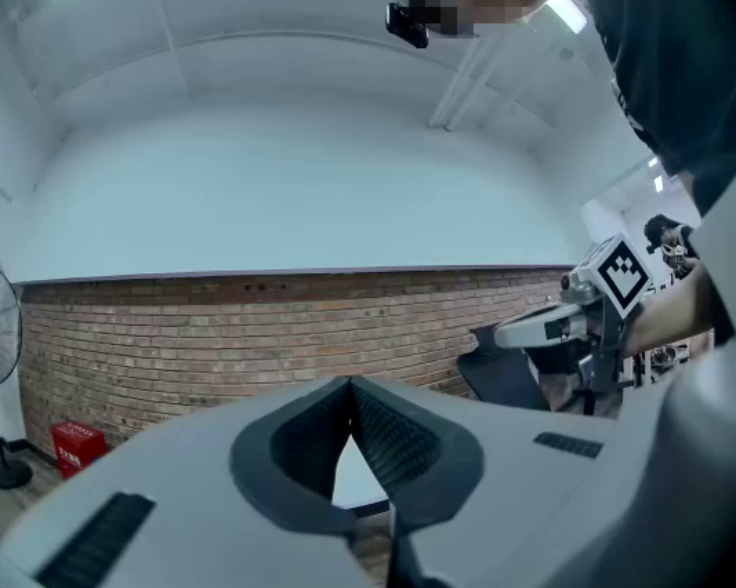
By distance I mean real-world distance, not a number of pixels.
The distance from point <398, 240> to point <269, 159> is 906 mm.
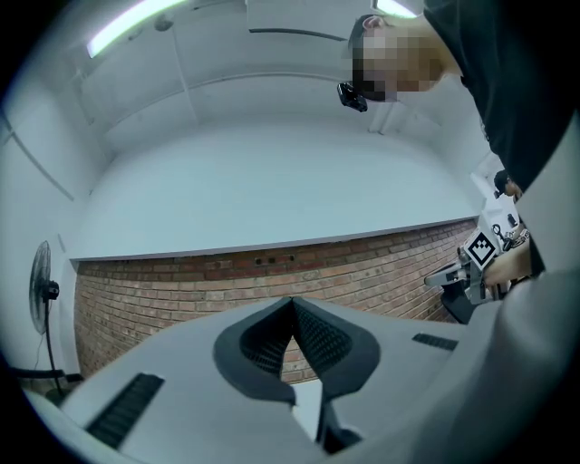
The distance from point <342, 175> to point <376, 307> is 904 mm.
